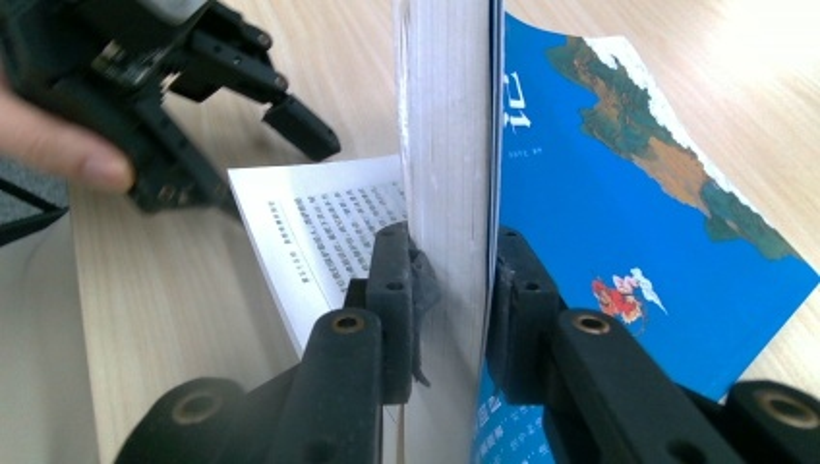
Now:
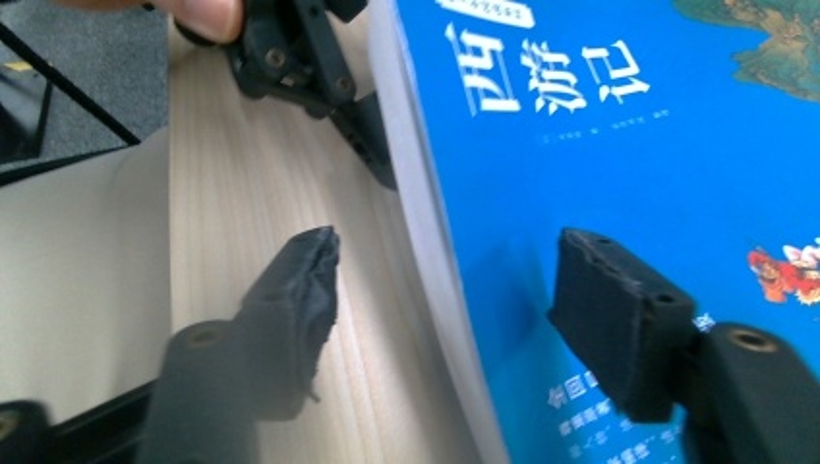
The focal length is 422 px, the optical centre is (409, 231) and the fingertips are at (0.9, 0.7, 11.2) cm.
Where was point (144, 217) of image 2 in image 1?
[61, 306]
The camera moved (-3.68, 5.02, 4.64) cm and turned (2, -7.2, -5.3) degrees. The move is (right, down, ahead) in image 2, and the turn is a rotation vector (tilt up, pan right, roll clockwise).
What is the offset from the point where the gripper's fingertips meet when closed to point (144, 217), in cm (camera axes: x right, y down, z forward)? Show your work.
Match in image 1: (61, 306)
Lens distortion: small
Without the rotation = (61, 306) rotated by (-2, 7.2, 5.3) degrees = (135, 286)
Shift in y = 286 - 217 = 69 px
Pixels from centre = 286 - 231 = 55 px
Depth = (focal length * move down - pixels from centre * move ahead) / shift = (422 * 5.02 - 55 * 4.64) / 69 = (2118.44 - 255.2) / 69 = 1863.24 / 69 = 27.0 cm
Right of the camera ~ -17.2 cm
Down from the camera ~ -0.9 cm
Offset = (right, down, depth) - fingertips = (-17.2, -0.9, 27.0) - (0.9, 0.7, 11.2) = (-18.1, -1.6, 15.8) cm
Is that point where the fingertips would close? no
